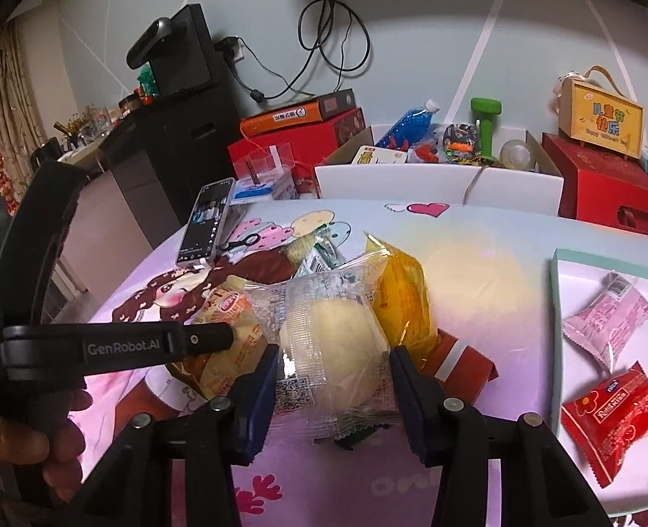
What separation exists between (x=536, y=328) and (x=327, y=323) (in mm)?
185

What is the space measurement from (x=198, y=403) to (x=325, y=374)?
0.166m

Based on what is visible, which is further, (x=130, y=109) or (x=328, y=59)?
(x=130, y=109)

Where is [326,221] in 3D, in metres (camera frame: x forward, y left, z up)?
(0.373, -0.003, 0.057)

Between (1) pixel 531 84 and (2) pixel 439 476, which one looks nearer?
(2) pixel 439 476

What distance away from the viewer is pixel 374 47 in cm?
52.1

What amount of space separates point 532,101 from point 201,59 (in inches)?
33.51

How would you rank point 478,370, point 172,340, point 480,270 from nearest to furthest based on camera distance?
point 172,340 < point 478,370 < point 480,270

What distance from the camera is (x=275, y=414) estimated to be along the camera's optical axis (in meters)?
0.103

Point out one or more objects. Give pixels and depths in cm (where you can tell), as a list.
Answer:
- teal-rimmed tray [561, 312]: 14.9 cm
- red packet [613, 413]
- pink packet [611, 314]
- clear-wrapped pale bun [328, 339]
- yellow packet [403, 307]: 14.4 cm

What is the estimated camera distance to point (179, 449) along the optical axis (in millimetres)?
59

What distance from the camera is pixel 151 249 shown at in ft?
2.777

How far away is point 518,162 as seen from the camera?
1.163 feet

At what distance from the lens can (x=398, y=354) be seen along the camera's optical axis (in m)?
0.096

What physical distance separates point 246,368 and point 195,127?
66.4cm

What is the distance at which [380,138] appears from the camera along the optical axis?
66.9cm

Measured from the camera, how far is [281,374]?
0.102m

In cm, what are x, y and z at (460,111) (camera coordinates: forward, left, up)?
(53.6, -32.1, 36.9)
